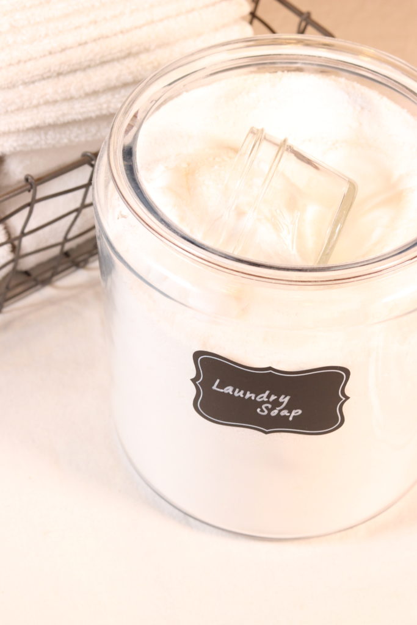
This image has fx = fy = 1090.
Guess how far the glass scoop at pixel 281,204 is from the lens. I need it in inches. 24.1 inches
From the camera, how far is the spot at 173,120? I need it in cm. 66.0 centimeters
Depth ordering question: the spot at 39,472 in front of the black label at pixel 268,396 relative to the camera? no
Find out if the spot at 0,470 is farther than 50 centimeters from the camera yes
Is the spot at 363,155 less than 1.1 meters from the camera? yes
